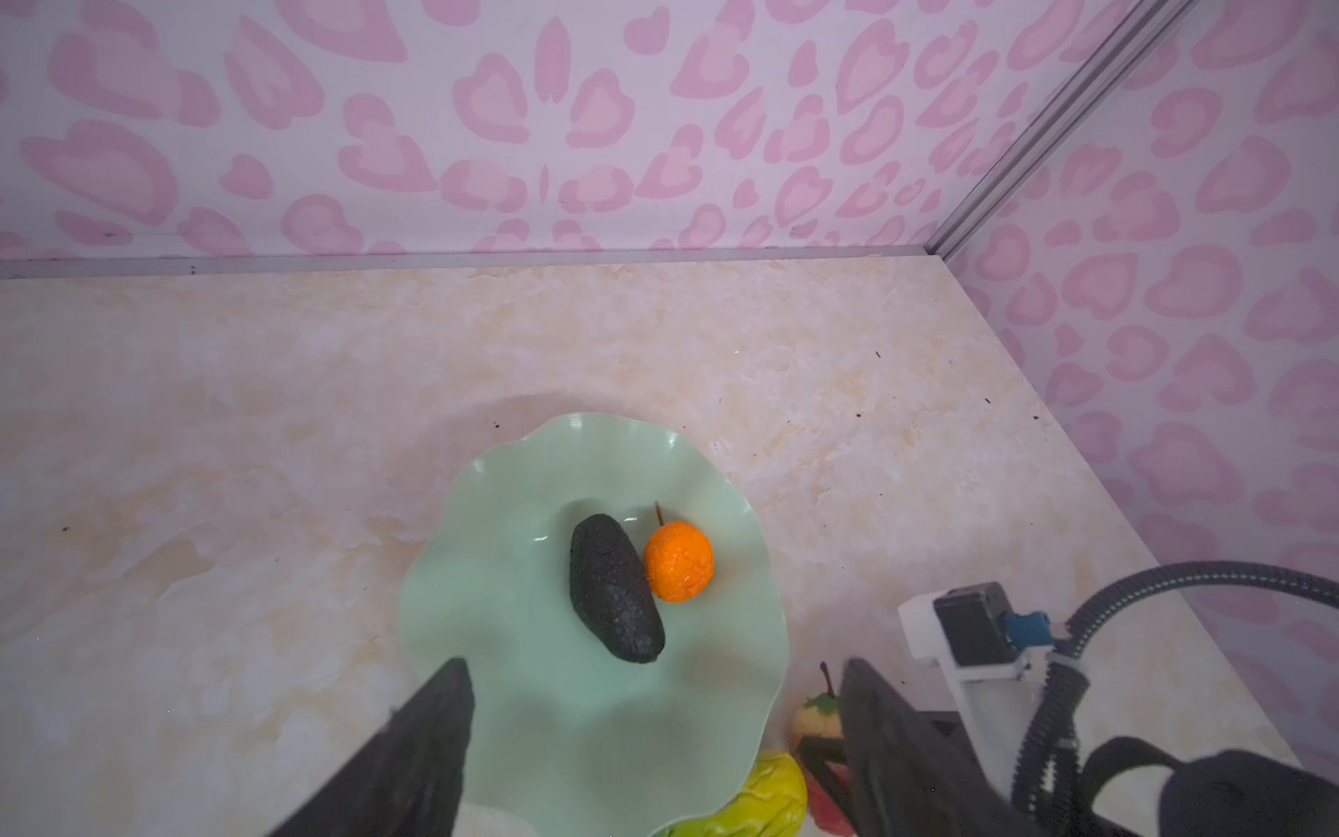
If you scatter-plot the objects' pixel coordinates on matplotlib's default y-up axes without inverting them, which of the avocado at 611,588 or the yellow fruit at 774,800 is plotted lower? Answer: the avocado
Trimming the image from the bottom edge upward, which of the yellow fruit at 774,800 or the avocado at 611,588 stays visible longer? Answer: the avocado
